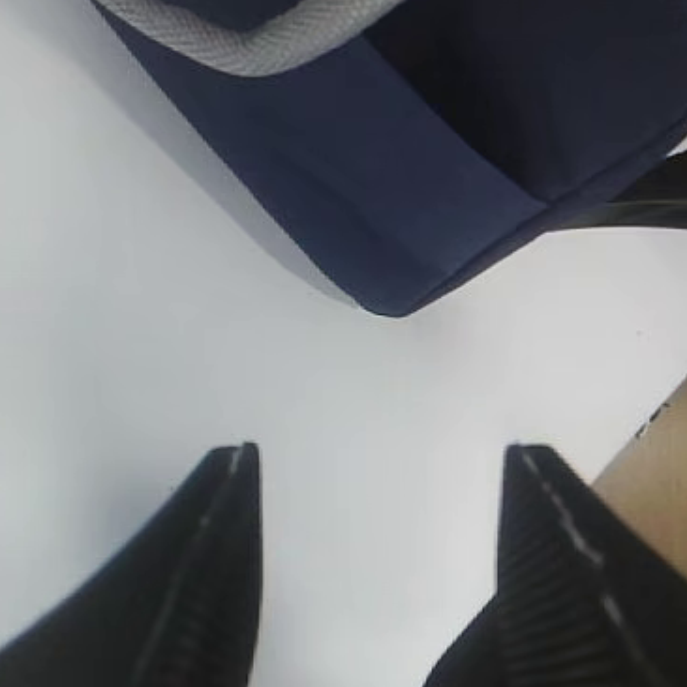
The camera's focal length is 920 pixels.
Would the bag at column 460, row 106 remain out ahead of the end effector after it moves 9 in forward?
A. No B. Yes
A
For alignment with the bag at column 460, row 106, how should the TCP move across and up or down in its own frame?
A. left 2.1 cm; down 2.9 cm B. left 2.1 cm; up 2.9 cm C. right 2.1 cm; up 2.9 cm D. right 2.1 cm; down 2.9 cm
C
